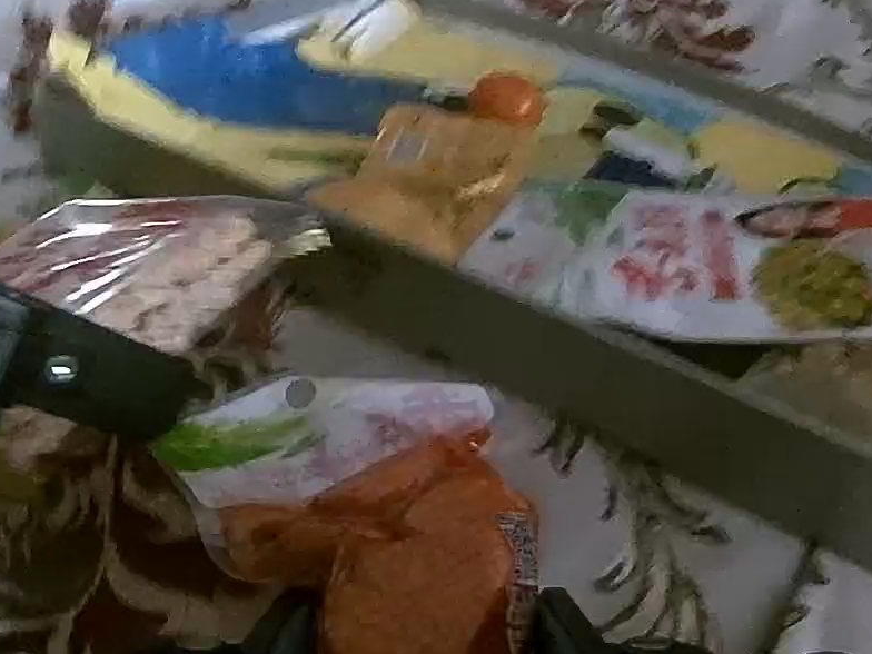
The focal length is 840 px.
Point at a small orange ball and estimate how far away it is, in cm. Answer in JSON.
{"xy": [504, 96], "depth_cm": 34.8}
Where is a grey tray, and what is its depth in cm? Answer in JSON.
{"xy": [832, 487], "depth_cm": 19.1}
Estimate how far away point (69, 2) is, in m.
0.387
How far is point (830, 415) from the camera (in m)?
0.202
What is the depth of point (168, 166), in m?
0.262
